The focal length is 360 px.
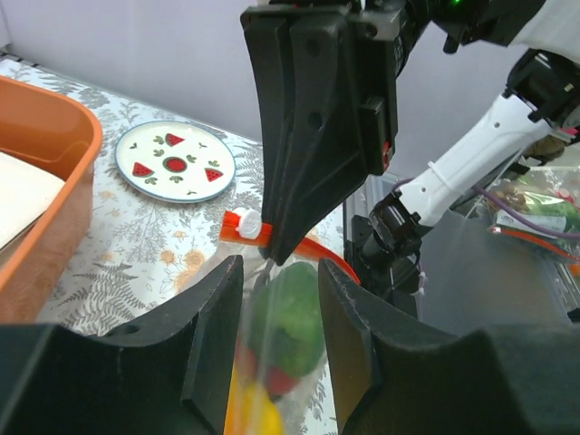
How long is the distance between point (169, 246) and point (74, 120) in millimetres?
206

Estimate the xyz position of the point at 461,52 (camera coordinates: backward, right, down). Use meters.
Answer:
(-0.631, 0.321, -0.303)

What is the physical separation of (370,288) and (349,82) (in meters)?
0.473

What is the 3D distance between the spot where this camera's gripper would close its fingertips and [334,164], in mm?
71

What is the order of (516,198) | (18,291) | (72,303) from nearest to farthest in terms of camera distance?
(18,291) < (72,303) < (516,198)

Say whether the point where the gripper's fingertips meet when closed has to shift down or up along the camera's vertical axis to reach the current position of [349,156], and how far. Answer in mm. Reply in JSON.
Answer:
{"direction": "up", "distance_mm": 54}

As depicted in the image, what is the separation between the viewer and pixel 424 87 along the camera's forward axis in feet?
2.248

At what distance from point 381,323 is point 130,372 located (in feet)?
0.172

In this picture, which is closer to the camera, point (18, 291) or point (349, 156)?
point (349, 156)

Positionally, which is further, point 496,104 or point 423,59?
point 423,59

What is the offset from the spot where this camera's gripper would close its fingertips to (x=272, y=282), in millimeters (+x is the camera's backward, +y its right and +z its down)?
(-56, -5, 17)

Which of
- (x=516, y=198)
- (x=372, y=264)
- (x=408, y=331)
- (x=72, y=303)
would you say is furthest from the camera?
(x=516, y=198)

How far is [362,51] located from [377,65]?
0.039 ft

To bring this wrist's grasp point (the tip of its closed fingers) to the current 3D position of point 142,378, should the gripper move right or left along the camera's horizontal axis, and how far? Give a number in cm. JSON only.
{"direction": "left", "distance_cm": 1.9}

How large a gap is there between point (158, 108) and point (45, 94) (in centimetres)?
37.3

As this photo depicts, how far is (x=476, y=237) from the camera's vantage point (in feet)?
2.608

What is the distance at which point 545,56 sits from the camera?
1.319 ft

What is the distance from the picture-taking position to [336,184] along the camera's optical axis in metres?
0.201

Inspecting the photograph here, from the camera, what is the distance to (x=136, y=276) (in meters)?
0.478

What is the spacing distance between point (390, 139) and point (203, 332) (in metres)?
0.162

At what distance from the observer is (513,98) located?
1.397 feet

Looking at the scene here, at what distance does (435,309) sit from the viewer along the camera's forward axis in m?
0.618

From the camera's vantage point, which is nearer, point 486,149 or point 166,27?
point 486,149

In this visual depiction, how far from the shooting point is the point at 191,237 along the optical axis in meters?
0.548

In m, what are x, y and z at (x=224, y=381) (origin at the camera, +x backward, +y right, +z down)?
(-0.107, -0.018, 0.049)

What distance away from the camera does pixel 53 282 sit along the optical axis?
0.419 meters

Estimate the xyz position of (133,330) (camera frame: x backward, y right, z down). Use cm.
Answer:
(-7.2, -3.0, 2.2)
